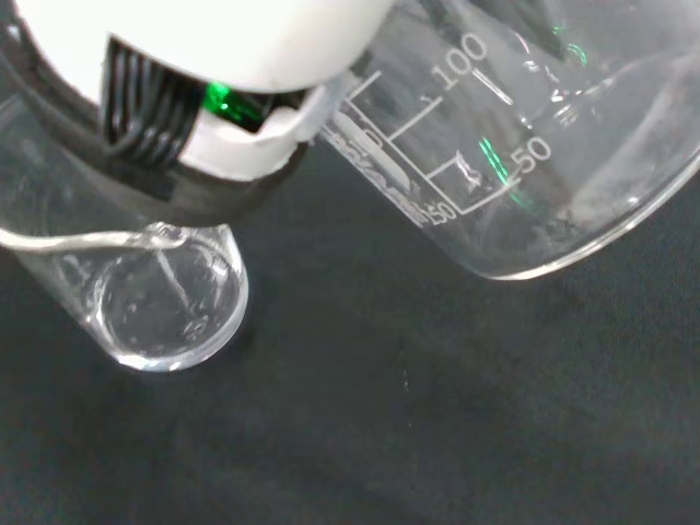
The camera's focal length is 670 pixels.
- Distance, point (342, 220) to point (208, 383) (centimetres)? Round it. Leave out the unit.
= 9
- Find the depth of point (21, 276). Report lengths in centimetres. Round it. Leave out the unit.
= 29
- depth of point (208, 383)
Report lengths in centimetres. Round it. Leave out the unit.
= 26
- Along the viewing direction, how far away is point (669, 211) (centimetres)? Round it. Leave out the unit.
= 30
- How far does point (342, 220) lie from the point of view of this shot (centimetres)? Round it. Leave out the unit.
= 30
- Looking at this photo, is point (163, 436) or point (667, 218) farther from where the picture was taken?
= point (667, 218)
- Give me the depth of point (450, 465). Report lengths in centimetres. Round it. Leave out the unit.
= 24
